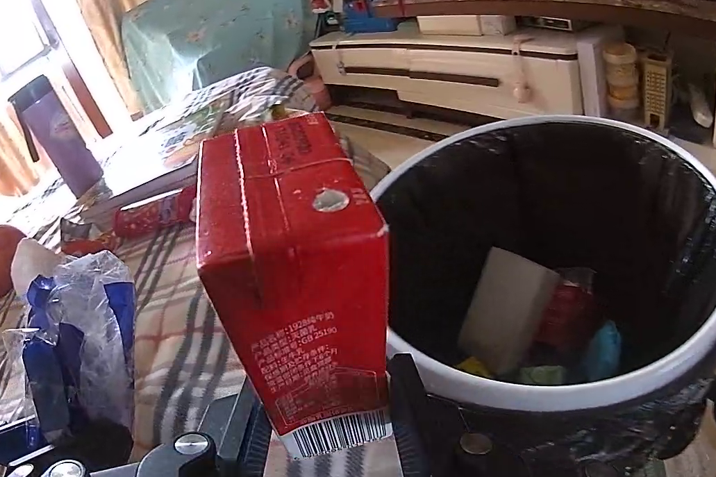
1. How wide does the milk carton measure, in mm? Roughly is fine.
roughly 32 millimeters
